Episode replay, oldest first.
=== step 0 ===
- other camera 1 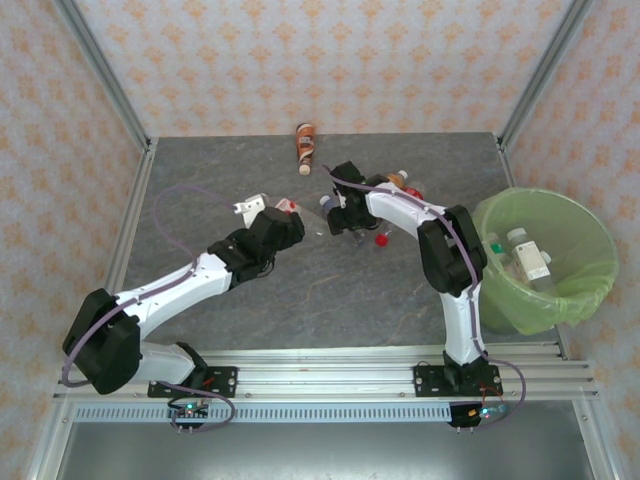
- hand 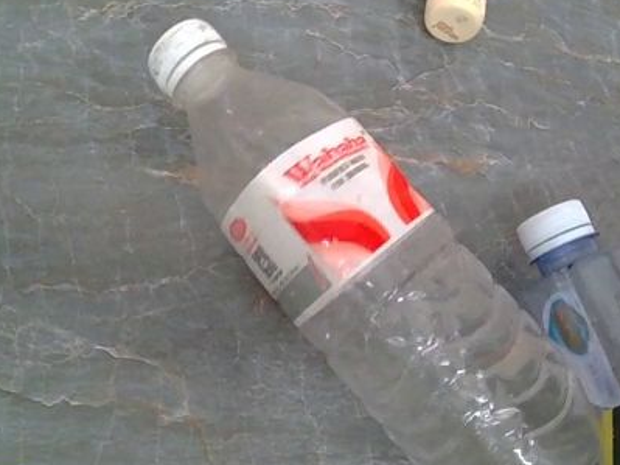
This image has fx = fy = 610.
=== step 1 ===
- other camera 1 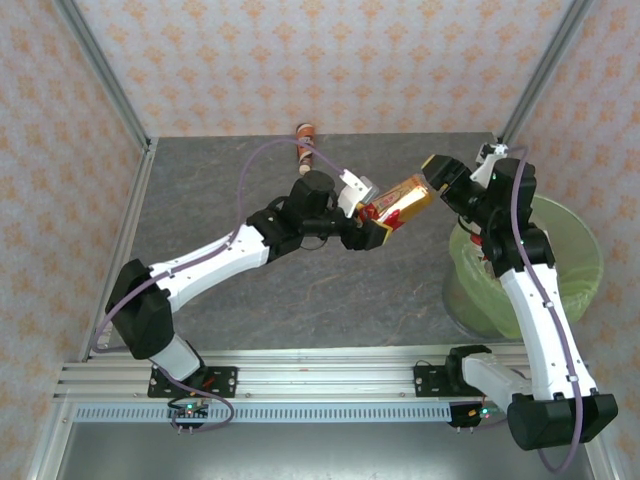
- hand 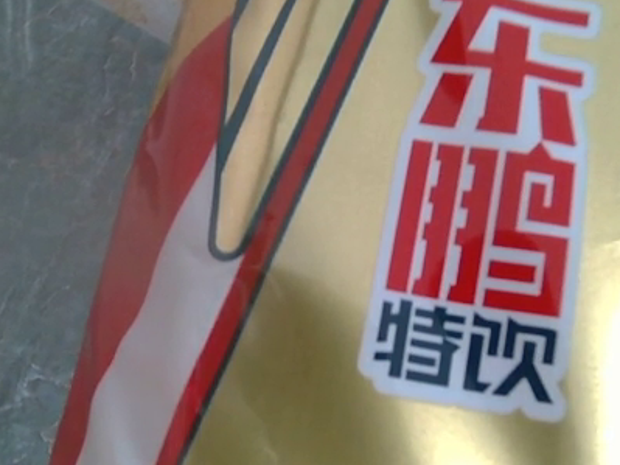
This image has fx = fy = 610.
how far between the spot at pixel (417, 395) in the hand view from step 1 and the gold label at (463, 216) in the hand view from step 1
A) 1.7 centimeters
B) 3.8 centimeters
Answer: A
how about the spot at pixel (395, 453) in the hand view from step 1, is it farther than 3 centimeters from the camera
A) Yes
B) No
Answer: A
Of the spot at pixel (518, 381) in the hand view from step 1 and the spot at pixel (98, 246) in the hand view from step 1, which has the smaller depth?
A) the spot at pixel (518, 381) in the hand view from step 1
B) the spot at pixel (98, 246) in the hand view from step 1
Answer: A
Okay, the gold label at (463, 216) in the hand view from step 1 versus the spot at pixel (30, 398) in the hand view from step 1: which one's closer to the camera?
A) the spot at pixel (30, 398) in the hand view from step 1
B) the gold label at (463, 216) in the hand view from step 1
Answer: B
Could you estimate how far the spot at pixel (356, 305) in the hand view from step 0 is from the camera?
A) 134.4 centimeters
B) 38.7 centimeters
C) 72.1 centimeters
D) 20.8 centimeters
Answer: D
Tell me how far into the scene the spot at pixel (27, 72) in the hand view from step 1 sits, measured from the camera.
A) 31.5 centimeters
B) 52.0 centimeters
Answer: B
